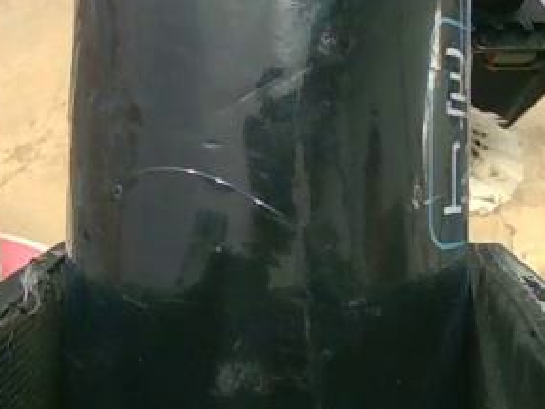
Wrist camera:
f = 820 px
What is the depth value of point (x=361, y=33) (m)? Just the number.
0.106
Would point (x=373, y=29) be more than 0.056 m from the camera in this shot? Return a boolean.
True
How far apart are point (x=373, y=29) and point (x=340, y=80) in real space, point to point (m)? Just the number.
0.008
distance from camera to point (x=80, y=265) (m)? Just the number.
0.119
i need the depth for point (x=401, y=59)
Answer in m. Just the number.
0.109
